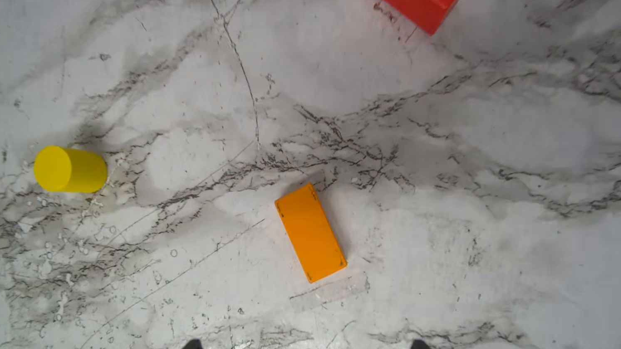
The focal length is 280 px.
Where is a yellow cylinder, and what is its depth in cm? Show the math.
Position in the image: (68, 170)
Endpoints: (69, 191), (71, 148)
Size in the image = √((71 − 69)² + (191 − 148)²) = 43 px
Physical size ≈ 2.8 cm
Depth = focal length × physical size ÷ size in the image = 280 × 2.8 ÷ 43 = 18.2 cm
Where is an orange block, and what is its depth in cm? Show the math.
Position in the image: (304, 219)
Endpoints: (292, 192), (328, 275)
Size in the image = √((328 − 292)² + (275 − 192)²) = 90 px
Physical size ≈ 5.7 cm
Depth = focal length × physical size ÷ size in the image = 280 × 5.7 ÷ 90 = 17.7 cm
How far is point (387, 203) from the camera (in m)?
0.20
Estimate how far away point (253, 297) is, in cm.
20.6
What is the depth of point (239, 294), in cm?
20.7
